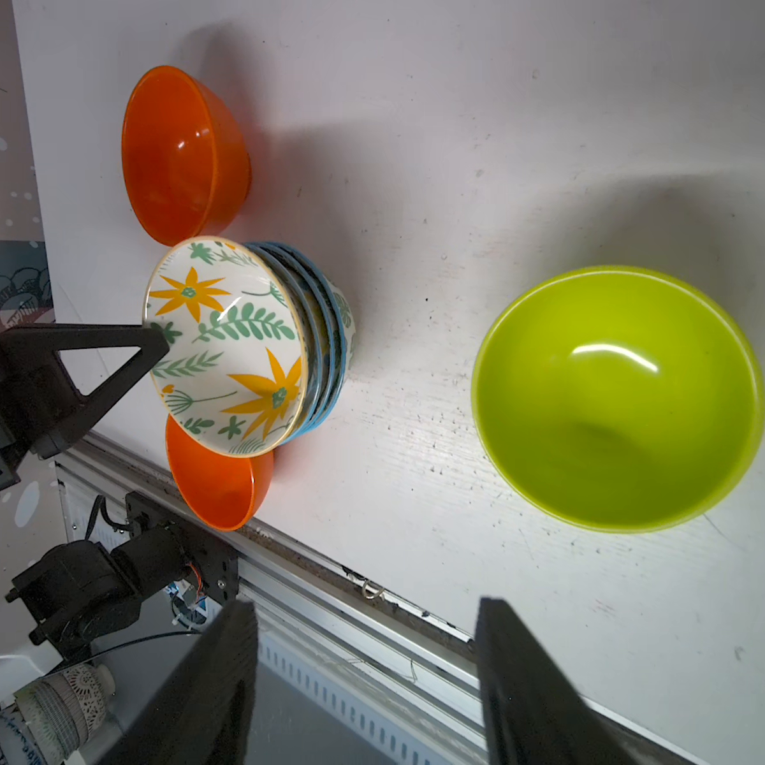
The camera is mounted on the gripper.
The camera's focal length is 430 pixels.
**Gripper-to-orange bowl at (186, 163) alignment offset, please.
A. 5.7 inches to the left; 3.1 inches down
B. 5.7 inches to the left; 3.1 inches up
C. 5.7 inches to the right; 3.1 inches up
D. 5.7 inches to the right; 3.1 inches down**
B

**Which way must you shift to be aligned with the yellow-floral white bowl at (229, 378): left or right?
A. right
B. left**
B

**How far must the fingertips go to be at the lime green bowl at (619, 394)?
A. 7.4 inches
B. 12.9 inches**
A

**Is the orange bowl at (186, 163) beyond where the jaws end up after a 30 inches advance along their pointing direction?
A. Yes
B. No**
B

